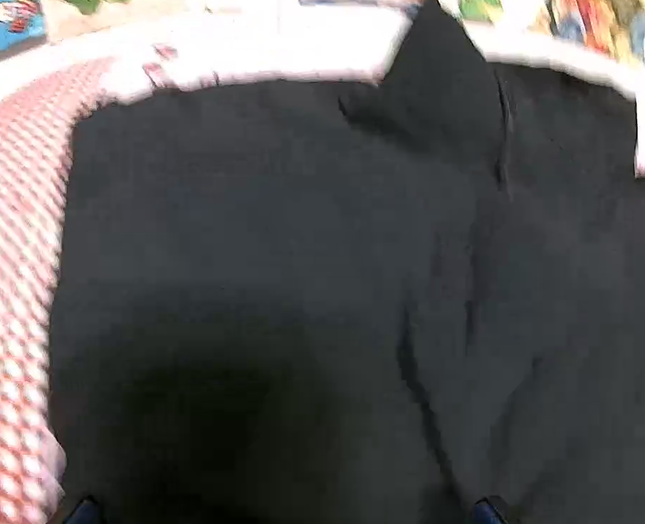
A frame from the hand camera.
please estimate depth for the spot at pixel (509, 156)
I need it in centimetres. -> Approximately 26.8 cm.
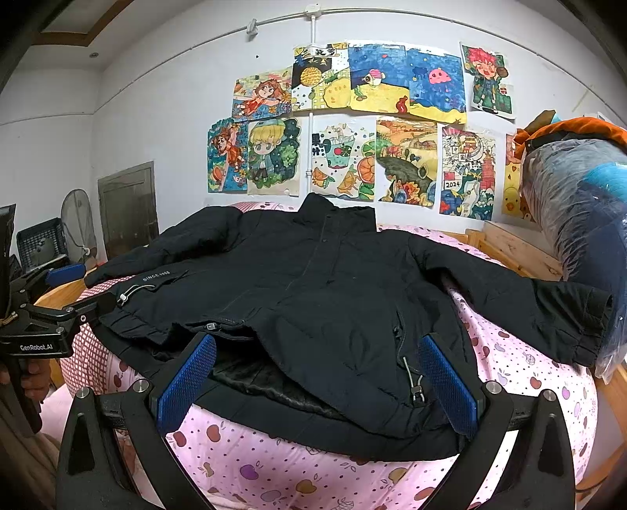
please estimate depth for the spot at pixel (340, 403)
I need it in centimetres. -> Approximately 17.1 cm.
